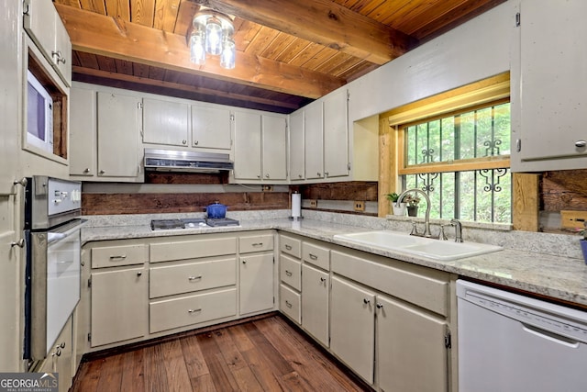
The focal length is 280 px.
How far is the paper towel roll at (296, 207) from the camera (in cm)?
343.6
